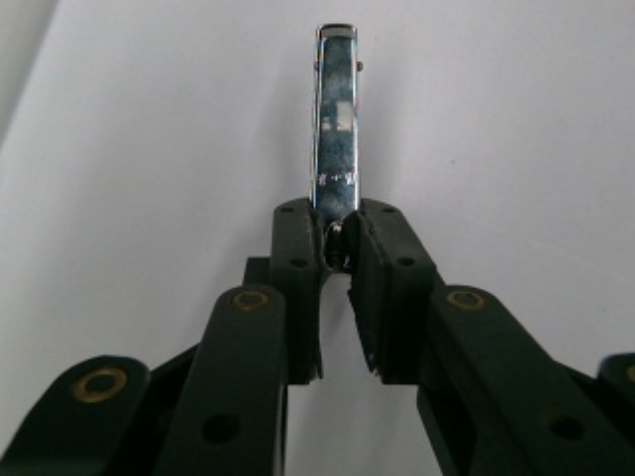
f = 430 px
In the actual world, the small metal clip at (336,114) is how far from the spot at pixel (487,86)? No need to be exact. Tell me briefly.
I'd say 6 centimetres.
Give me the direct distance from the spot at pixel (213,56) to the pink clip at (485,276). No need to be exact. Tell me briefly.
I can't see the pink clip here.
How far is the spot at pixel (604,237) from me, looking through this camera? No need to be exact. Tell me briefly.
13 centimetres or so.
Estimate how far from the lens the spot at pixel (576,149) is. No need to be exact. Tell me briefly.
The depth is 13 centimetres.
